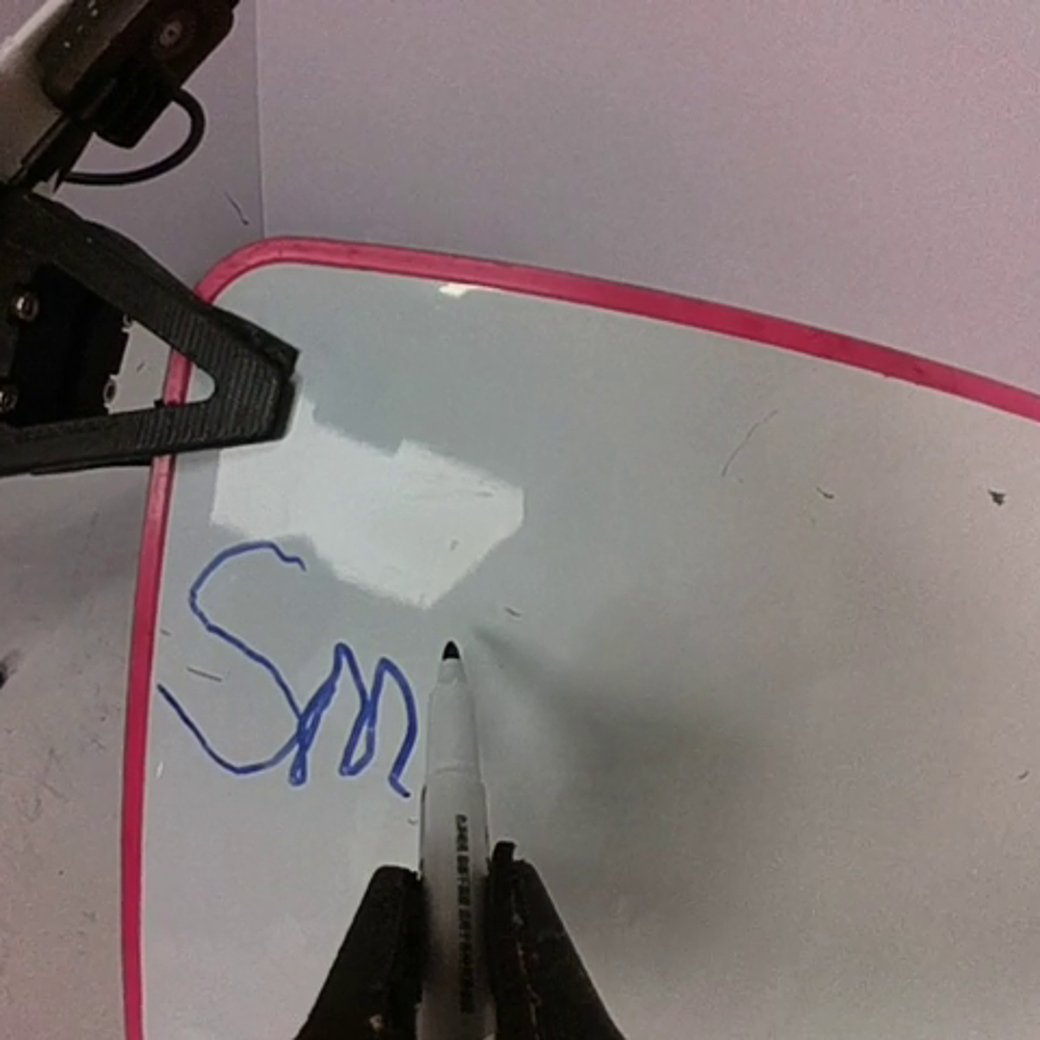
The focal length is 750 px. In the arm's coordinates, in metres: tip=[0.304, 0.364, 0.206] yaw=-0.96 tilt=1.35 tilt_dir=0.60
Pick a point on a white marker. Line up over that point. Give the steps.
White marker: at (453, 843)
Where the gripper would land: (465, 895)
Offset right in the picture ≈ -0.001 m
Offset up in the picture ≈ 0.007 m
Picture right, in the arm's axes = (cos(yaw), sin(yaw)) = (cos(-0.96), sin(-0.96)) = (0.574, -0.819)
Picture up, in the arm's axes = (-sin(yaw), cos(yaw)) = (0.819, 0.574)
Move = offset right × picture right + offset up × picture up = -0.001 × (0.574, -0.819) + 0.007 × (0.819, 0.574) = (0.005, 0.005) m
Goal = tip + move = (0.304, 0.364) + (0.005, 0.005) = (0.309, 0.369) m
Length of the move = √(0.005² + 0.005²) = 0.007 m
Already lined up (within 0.02 m)? 0.007 < 0.02, so yes
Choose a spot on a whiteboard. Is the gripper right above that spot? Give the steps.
Whiteboard: at (800, 618)
Where the gripper would land: (465, 895)
Offset right in the picture ≈ 0.072 m
Offset up in the picture ≈ 0.059 m
Picture right, in the arm's axes = (cos(yaw), sin(yaw)) = (cos(-0.96), sin(-0.96)) = (0.574, -0.819)
Picture up, in the arm's axes = (-sin(yaw), cos(yaw)) = (0.819, 0.574)
Move = offset right × picture right + offset up × picture up = 0.072 × (0.574, -0.819) + 0.059 × (0.819, 0.574) = (0.090, -0.025) m
Goal = tip + move = (0.304, 0.364) + (0.090, -0.025) = (0.394, 0.339) m
Length of the move = √(0.090² + (-0.025)²) = 0.093 m
Lined up (within 0.02 m)? 0.093 ≥ 0.02, so no
